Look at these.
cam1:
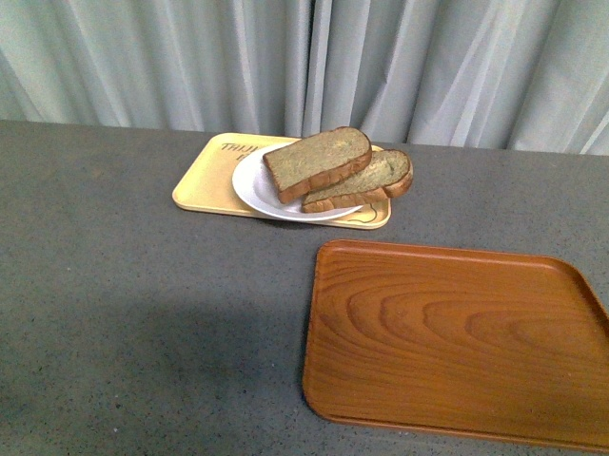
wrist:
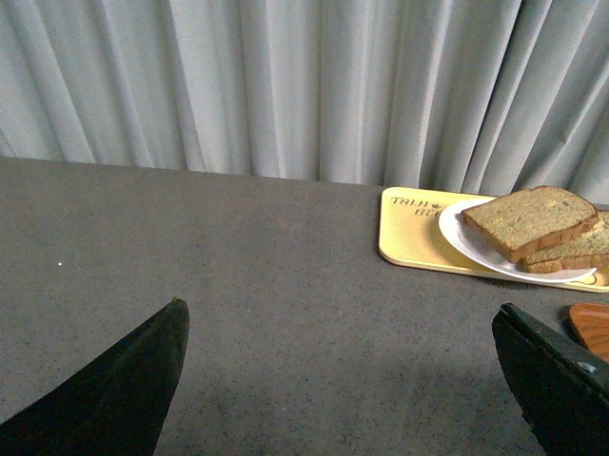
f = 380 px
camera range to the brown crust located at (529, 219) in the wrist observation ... 0.502 metres
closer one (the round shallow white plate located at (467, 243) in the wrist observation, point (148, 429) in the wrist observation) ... point (148, 429) in the wrist observation
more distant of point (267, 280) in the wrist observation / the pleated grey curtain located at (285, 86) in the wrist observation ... the pleated grey curtain located at (285, 86) in the wrist observation
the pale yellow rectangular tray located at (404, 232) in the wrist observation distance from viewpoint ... 0.591 metres
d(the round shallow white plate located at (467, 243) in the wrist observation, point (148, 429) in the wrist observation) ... 0.521 metres
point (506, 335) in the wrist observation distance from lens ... 0.094 metres
